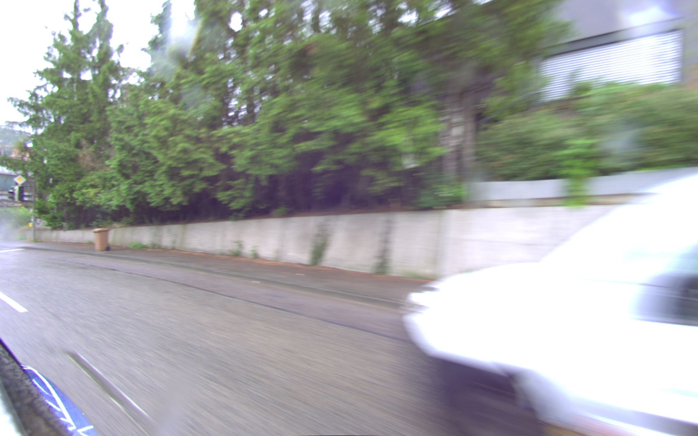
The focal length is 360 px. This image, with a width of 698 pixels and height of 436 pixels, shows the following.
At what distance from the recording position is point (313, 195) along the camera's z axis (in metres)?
10.2

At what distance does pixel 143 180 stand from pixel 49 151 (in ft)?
21.2

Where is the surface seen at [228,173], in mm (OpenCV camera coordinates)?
(-3779, -1388, 11862)

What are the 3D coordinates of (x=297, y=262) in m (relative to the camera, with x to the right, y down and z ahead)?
(-1.31, 1.28, 10.35)

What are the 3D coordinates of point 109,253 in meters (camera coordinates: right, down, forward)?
(-9.51, 1.43, 14.71)

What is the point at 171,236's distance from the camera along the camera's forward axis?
15.0 metres

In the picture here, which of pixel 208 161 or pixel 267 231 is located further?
pixel 267 231

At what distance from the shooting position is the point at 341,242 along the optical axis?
9.32 metres

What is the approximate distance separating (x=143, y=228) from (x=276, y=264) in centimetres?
930

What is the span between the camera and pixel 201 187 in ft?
38.4

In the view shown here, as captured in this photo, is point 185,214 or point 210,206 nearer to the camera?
point 210,206

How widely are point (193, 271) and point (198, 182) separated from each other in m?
3.48

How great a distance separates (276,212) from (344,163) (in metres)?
3.60

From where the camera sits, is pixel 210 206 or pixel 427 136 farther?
pixel 210 206

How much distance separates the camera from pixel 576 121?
25.2ft

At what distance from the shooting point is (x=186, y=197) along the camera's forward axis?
12.3m

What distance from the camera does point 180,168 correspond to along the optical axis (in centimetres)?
1089

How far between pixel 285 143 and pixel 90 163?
43.4ft

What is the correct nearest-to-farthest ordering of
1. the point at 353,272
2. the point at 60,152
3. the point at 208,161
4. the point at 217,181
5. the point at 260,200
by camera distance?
the point at 353,272, the point at 208,161, the point at 260,200, the point at 217,181, the point at 60,152

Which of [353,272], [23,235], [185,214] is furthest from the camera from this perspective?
[23,235]

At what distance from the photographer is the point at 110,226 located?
18.8 m

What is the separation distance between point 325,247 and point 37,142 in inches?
799

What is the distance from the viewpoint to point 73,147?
59.4 feet
